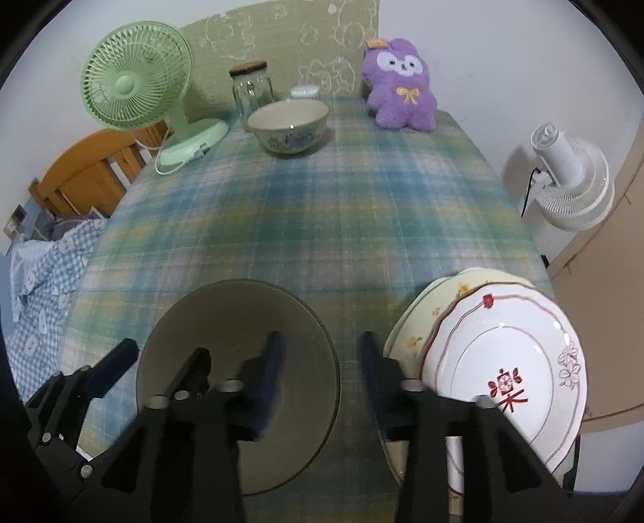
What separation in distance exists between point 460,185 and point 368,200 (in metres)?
0.147

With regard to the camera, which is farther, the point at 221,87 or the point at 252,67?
the point at 221,87

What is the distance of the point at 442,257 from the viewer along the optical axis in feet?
0.788

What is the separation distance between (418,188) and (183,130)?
0.466 m

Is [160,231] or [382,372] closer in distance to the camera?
[382,372]

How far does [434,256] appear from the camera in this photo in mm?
242

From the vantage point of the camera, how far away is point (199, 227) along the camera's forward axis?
292 millimetres

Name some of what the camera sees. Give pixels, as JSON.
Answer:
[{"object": "white floor fan", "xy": [572, 181]}]

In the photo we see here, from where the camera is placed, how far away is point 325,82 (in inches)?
16.97

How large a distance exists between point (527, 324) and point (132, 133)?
0.876 meters

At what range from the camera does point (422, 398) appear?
71 millimetres

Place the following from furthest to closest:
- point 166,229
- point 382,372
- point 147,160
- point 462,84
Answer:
point 147,160 > point 462,84 > point 166,229 > point 382,372

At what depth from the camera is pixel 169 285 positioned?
0.250 metres

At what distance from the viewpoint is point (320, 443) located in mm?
102

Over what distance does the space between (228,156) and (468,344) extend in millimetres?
436

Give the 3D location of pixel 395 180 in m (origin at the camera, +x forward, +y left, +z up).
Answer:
(0.307, -0.102, 0.129)

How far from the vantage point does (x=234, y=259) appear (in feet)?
0.854

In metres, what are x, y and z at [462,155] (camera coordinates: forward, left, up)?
(0.340, -0.245, 0.207)
